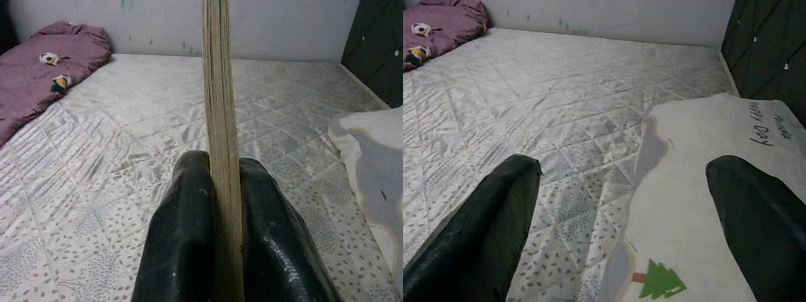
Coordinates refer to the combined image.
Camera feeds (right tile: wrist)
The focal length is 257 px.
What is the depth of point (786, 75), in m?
0.591
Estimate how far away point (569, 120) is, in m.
0.728
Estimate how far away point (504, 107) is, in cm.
77.7
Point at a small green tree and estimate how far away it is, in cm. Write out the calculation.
Position in the image: (660, 279)
Endpoints: (644, 278), (685, 289)
Size in pixels = sqrt((685 - 644)**2 + (289 - 278)**2) = 42 px
Real size ~ 4.4 cm
Depth = focal length * real size / size in pixels = 257 * 4.4 / 42 = 26.9 cm
